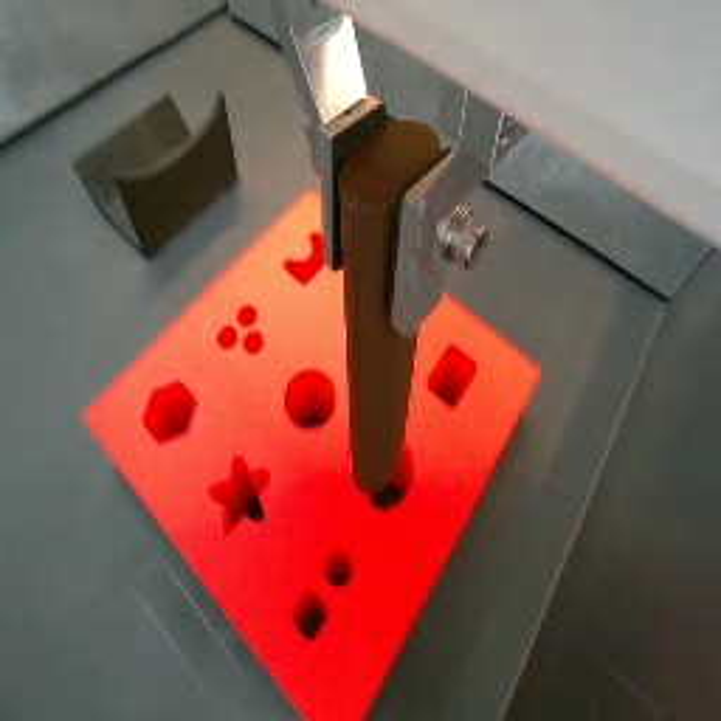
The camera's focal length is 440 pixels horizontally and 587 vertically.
Between the spot at (207, 271) and the spot at (29, 474), how far is it, in mm? Number only. 189
Please report the distance between the lens and the spot at (21, 345). Use mm. Number only. 380
Would you say the spot at (60, 181) or the spot at (553, 685) is farther from the camera? spot at (60, 181)
What margin of depth does the spot at (207, 271) have over the spot at (29, 474), in mm? Number only. 90
